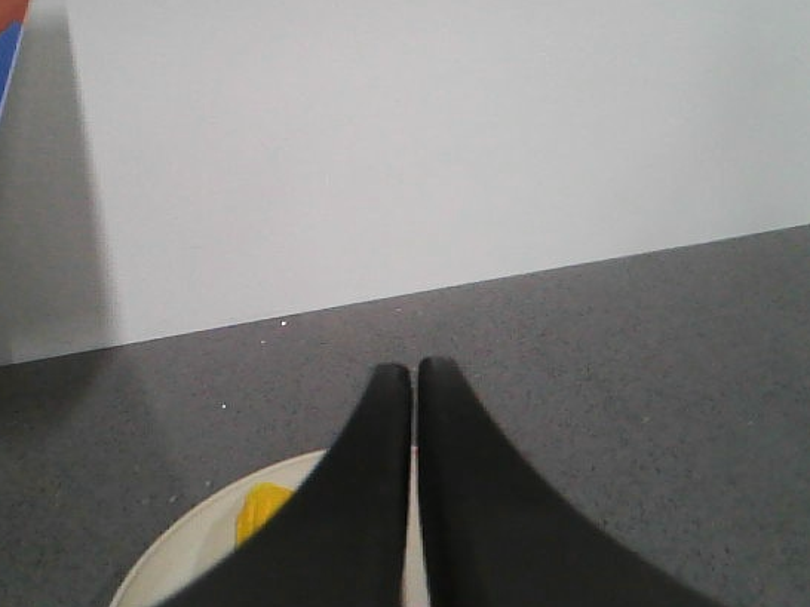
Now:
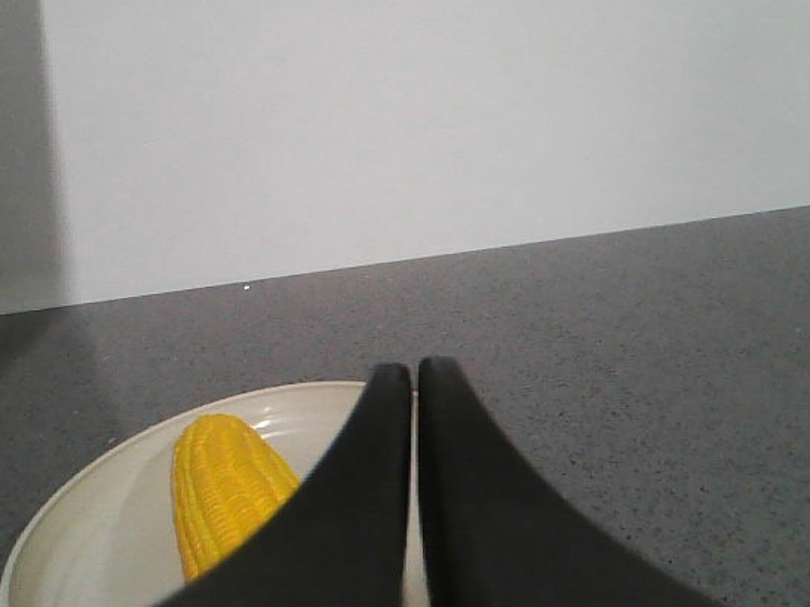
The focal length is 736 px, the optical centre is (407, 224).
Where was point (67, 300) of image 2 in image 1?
[114, 341]
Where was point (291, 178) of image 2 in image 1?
[320, 216]
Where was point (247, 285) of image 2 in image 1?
[283, 321]
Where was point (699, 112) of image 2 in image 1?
[715, 130]
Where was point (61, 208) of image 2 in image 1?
[104, 255]
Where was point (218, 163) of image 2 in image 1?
[250, 206]
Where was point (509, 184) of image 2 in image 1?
[531, 210]
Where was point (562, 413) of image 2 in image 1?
[593, 467]
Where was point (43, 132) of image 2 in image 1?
[83, 186]
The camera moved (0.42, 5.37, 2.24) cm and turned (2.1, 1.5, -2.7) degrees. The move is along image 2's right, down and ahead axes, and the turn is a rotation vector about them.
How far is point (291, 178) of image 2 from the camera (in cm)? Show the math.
Match in image 1: (320, 216)
Lens distortion: small
Without the rotation = (320, 216) rotated by (-2.1, -1.5, 2.7) degrees = (300, 238)
Shift in y = 238 - 178 = 60 px
Pixels from centre = 238 - 224 = 14 px
Depth = (focal length × move down - pixels from centre × move ahead) / shift = (736 × 5.37 - 14 × 2.24) / 60 = (3952.32 - 31.36) / 60 = 3920.96 / 60 = 65.3 cm
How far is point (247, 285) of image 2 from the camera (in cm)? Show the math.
Match in image 1: (283, 321)
Lens distortion: small
Without the rotation = (283, 321) rotated by (-2.1, -1.5, 2.7) degrees = (257, 343)
Shift in y = 343 - 285 = 58 px
Pixels from centre = 343 - 224 = 119 px
Depth = (focal length × move down - pixels from centre × move ahead) / shift = (736 × 5.37 - 119 × 2.24) / 58 = (3952.32 - 266.56) / 58 = 3685.76 / 58 = 63.5 cm
